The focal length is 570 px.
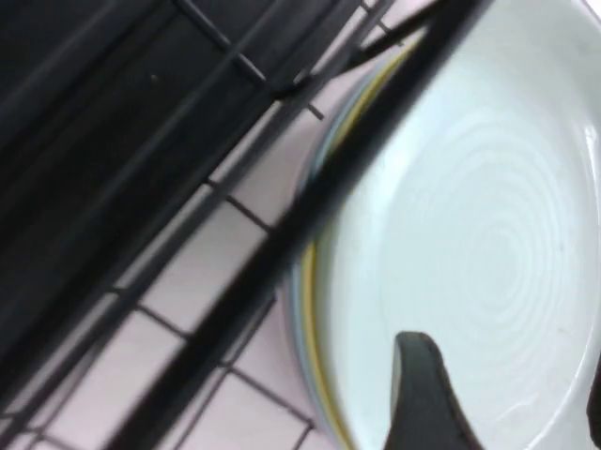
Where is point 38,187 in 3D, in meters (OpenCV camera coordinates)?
(-0.082, -0.014, 0.179)

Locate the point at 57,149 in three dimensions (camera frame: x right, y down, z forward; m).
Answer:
(-0.077, -0.026, 0.182)

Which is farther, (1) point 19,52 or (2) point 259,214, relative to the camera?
(2) point 259,214

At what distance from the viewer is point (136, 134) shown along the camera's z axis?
0.632 ft

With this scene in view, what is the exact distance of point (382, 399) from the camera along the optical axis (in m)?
0.193

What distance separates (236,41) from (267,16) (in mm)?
17

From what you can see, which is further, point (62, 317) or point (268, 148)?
point (268, 148)

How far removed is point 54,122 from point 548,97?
0.188 m

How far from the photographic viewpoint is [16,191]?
6.93 inches

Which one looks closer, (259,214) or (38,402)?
(38,402)

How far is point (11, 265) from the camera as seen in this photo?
173mm

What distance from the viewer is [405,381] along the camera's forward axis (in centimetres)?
9.2

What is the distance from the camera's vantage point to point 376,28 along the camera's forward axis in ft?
0.798

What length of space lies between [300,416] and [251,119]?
11.3 centimetres

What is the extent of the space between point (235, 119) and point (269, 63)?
2.7 cm

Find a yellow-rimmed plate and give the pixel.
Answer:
[315, 375]

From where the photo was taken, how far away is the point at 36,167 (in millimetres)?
179

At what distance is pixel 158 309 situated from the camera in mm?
196
